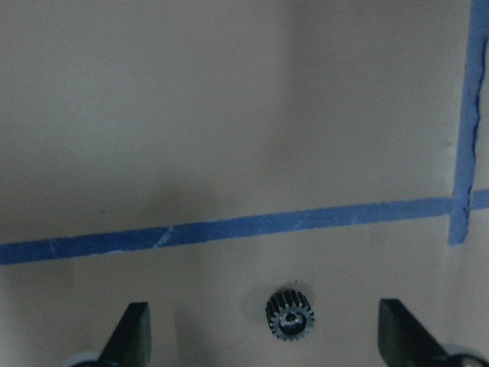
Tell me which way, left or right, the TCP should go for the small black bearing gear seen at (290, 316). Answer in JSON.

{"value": "right"}

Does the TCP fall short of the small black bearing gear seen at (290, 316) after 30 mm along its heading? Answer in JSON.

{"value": false}

